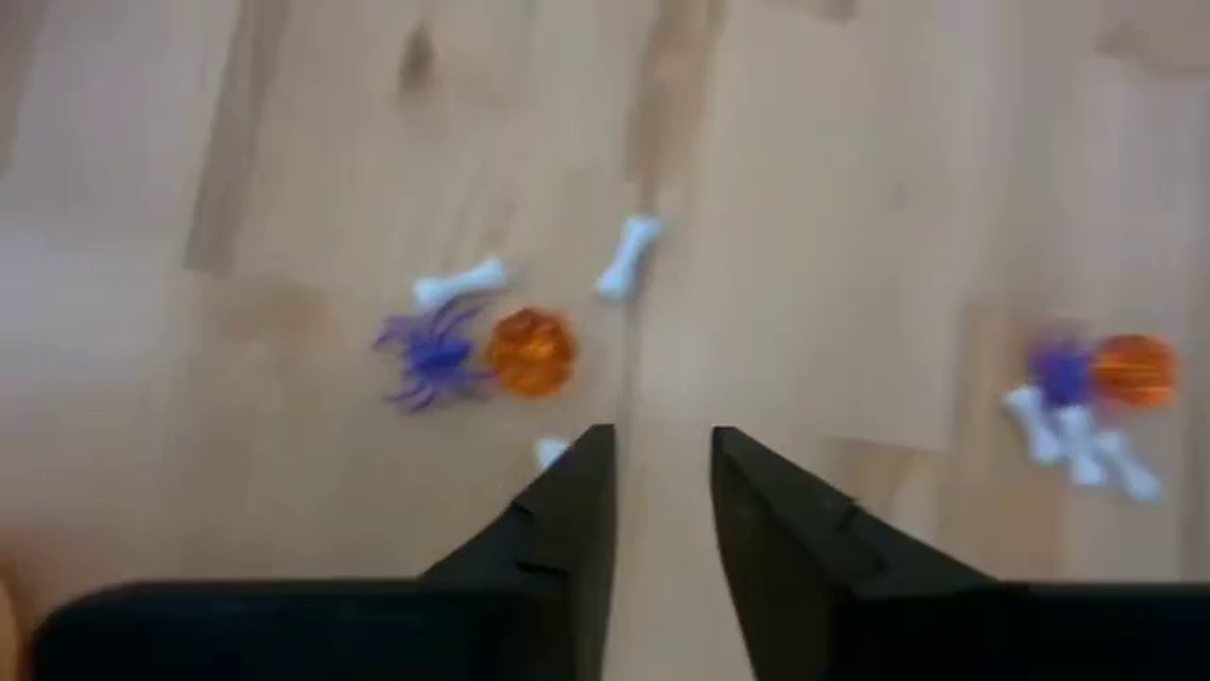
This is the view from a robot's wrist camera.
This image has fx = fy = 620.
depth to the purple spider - 6 in.
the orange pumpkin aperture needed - 1 in.
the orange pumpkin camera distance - 6 in.
